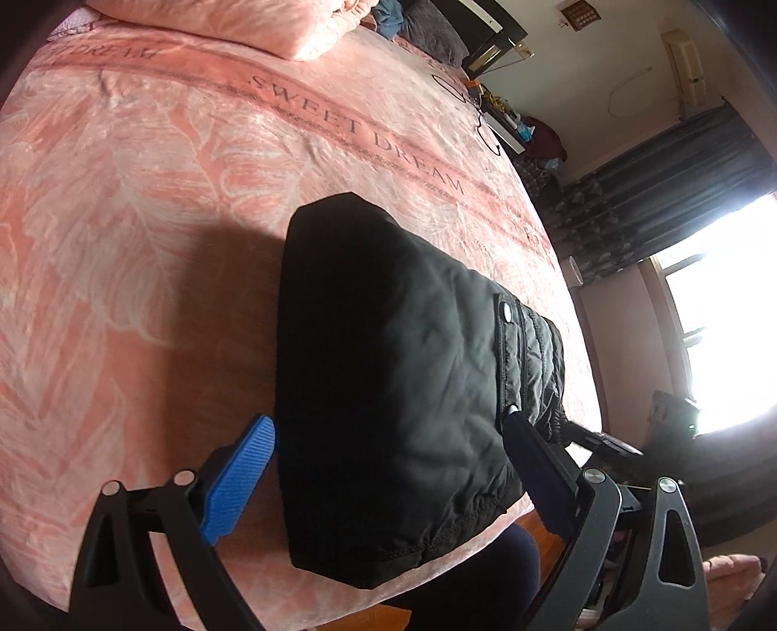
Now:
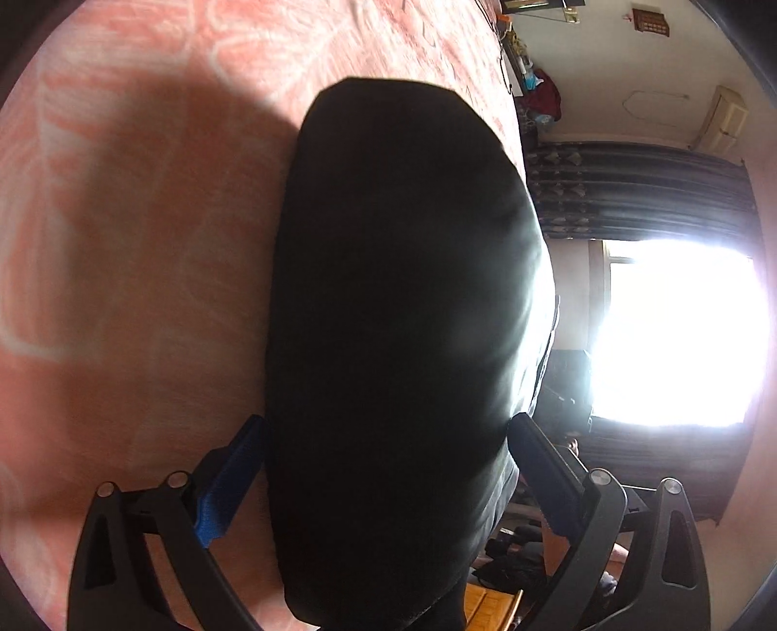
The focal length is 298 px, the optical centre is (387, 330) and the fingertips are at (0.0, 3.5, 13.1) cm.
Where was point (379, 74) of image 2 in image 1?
[337, 192]
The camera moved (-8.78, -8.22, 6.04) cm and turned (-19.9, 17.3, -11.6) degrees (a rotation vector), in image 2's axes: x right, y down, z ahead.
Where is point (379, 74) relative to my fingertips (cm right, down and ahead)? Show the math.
Same point in image 1: (337, 192)
Lens distortion: noticeable, but triangulation still works here
Without the rotation = (337, 192) rotated by (19.9, -17.3, 11.6) degrees = (260, -15)
Parallax in x = 260 - 379 = -119 px
Pixels from centre = 260 - 387 = -127 px
Depth = (focal length * move right - pixels from centre * move ahead) / parallax = (298 * (-8.78) - (-127) * 6.04) / (-119) = (-2616.44 - (-767.08)) / (-119) = -1849.36 / (-119) = 15.5 cm
Right of the camera ~ -0.6 cm
Down from the camera ~ -18.4 cm
From the fingertips = (right, down, depth) - fingertips = (-0.6, -18.4, 15.5) - (0.0, 3.5, 13.1) = (-0.6, -21.9, 2.4) cm
Between the fingers? no
